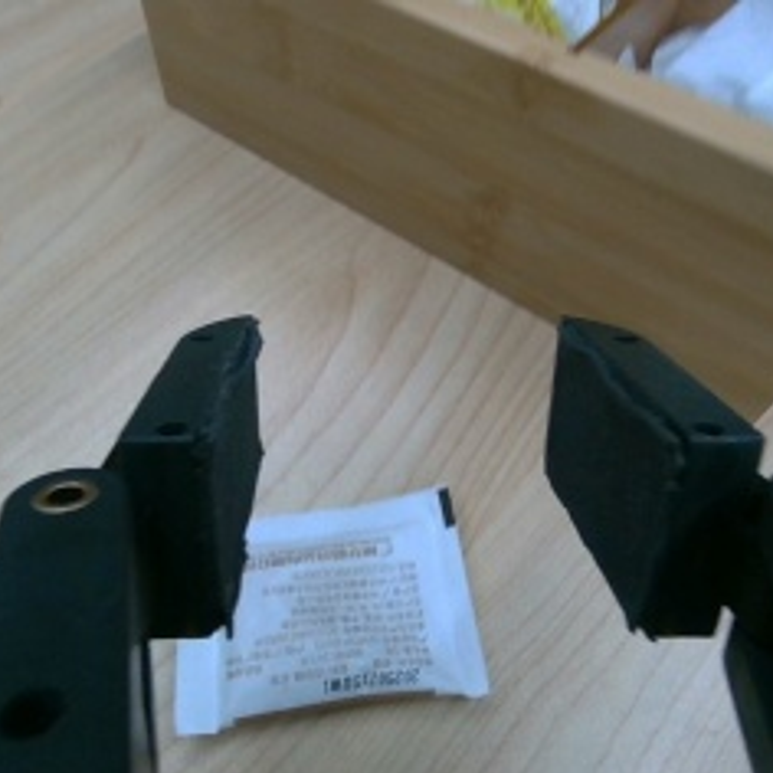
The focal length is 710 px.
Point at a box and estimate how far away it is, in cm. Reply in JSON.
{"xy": [650, 217], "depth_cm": 16.5}
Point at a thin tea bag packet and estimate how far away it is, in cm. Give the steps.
Position in the image: (355, 630)
Edges: (307, 516), (331, 698)
Size in pixels = √((331 − 307)² + (698 − 516)²) = 184 px
Actual size ≈ 4.3 cm
Depth = focal length × actual size ÷ size in pixels = 710 × 4.3 ÷ 184 = 16.6 cm
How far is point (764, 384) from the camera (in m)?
0.175
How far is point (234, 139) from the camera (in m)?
0.254
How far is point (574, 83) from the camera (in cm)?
15.5
